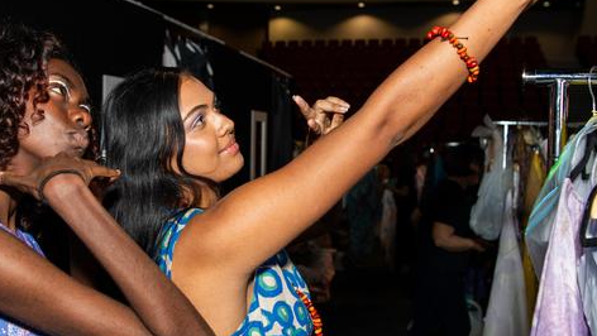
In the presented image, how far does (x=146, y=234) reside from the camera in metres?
1.24

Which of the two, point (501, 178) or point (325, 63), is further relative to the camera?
point (325, 63)

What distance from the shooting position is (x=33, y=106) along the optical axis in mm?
1008

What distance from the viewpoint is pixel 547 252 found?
4.56 ft

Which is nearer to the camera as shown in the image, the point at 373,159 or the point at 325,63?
the point at 373,159

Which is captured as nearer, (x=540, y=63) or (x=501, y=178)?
(x=501, y=178)

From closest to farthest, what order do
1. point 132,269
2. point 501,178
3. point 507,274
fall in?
1. point 132,269
2. point 507,274
3. point 501,178

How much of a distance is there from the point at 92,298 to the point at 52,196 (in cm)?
15

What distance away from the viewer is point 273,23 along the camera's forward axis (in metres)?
14.4

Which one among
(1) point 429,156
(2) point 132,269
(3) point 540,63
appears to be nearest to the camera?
(2) point 132,269

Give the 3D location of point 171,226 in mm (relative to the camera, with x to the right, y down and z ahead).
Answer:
(-219, 101, 1155)

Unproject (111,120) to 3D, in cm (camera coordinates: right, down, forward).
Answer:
(-38, -10, 134)

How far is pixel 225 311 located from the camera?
105 cm

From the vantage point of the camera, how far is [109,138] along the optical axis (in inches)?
52.9

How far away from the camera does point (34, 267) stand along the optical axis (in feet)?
2.89

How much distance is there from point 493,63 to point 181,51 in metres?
9.49

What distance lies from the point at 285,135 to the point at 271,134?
443 millimetres

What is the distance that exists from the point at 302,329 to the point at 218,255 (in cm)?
29

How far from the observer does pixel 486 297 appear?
5104mm

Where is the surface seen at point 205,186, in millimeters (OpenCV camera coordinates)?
(-182, 36, 1309)

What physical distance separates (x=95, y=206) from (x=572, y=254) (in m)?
0.96

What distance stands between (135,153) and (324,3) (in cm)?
1212

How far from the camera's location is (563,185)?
1.40 m
